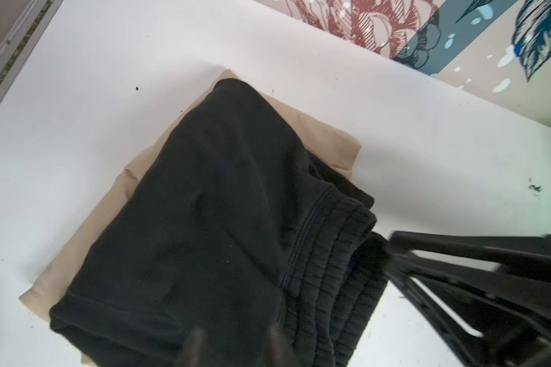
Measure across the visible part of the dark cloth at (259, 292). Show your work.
Physical size ≈ 22.8 cm
Edges: (129, 201), (350, 356)
Apparent size = √((350 - 129)² + (356 - 201)²) = 270 px
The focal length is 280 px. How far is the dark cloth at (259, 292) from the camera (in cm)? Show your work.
Distance = focal length · physical size / apparent size = 280 · 22.8 / 270 = 23.6 cm
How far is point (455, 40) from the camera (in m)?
0.450
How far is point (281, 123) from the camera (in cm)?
29.3
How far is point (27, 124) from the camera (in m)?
0.302
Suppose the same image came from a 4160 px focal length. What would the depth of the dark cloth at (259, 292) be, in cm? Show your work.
Distance = focal length · physical size / apparent size = 4160 · 22.8 / 270 = 351.3 cm
